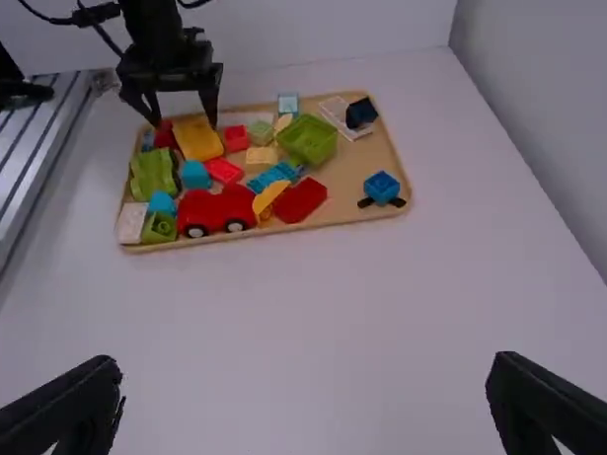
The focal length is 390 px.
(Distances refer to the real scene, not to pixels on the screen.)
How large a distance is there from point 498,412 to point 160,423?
0.34 metres

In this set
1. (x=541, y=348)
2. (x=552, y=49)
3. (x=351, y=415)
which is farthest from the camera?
(x=552, y=49)

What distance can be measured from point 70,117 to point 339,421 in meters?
0.61

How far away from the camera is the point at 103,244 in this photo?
0.49 metres

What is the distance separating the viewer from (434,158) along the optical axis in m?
0.54

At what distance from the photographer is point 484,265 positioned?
16.79 inches

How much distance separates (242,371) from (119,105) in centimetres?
54.6

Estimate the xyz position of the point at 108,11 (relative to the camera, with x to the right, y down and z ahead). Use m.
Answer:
(-0.236, -0.261, 0.468)

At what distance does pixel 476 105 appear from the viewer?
60.8 cm

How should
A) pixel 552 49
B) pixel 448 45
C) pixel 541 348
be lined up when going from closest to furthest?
pixel 541 348 < pixel 552 49 < pixel 448 45

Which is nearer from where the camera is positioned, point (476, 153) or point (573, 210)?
point (573, 210)

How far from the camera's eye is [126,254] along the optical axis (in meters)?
0.47

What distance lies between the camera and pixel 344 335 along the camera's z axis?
0.39 meters

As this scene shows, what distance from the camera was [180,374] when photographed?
37.5 centimetres

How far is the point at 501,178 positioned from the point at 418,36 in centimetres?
35.3

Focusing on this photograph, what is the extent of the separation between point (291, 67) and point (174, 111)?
0.23m

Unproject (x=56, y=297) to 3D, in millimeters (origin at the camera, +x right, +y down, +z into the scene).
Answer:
(-285, 81, 441)

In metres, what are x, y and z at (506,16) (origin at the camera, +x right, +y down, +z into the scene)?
(0.297, -0.308, 0.564)

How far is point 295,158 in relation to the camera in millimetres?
527

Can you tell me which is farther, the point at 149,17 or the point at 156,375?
the point at 149,17

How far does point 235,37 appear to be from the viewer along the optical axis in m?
0.68

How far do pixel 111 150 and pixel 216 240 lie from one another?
0.28 m

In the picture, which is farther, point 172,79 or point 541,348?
point 172,79
